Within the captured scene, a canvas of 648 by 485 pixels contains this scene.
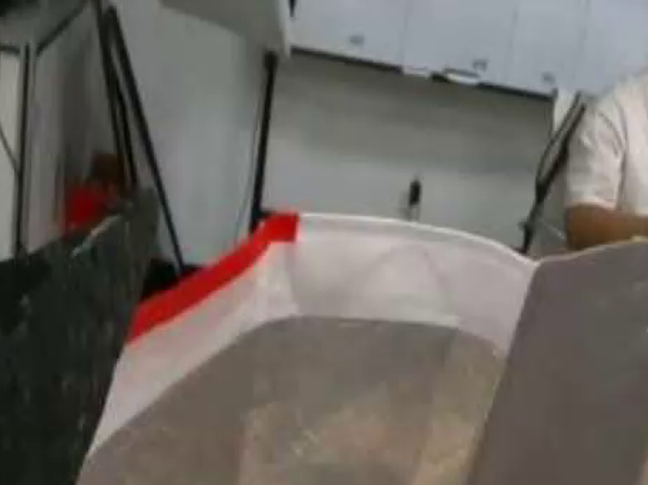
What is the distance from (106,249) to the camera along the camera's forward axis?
11.4 cm

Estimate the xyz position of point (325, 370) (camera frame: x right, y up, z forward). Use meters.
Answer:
(0.002, -0.035, 0.256)

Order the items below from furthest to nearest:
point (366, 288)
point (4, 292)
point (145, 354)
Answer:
point (366, 288), point (145, 354), point (4, 292)

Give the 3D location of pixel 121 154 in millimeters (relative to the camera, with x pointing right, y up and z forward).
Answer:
(-749, 256, 2686)

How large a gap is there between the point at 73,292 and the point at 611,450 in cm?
25.7

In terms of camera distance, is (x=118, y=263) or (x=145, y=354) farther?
(x=145, y=354)

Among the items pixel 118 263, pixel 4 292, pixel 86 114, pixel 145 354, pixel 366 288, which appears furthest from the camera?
pixel 86 114

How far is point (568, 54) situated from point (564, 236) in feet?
3.92

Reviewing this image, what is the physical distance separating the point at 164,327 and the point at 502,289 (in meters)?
0.12

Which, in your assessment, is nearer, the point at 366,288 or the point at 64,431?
the point at 64,431

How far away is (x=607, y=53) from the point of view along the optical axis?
2850 mm

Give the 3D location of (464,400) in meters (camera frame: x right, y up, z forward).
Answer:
(0.056, -0.046, 0.270)

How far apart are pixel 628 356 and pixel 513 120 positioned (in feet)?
9.45

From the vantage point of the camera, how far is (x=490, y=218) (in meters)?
3.15

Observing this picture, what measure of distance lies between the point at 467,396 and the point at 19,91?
1613 mm

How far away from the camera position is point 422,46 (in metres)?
2.71

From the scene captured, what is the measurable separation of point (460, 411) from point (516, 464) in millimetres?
34

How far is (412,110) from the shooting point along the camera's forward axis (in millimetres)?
2948

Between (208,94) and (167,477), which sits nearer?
(167,477)

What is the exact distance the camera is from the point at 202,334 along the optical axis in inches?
8.87

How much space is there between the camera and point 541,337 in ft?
0.87

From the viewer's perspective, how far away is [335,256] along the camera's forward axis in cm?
25.1

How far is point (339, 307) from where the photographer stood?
25.0 centimetres
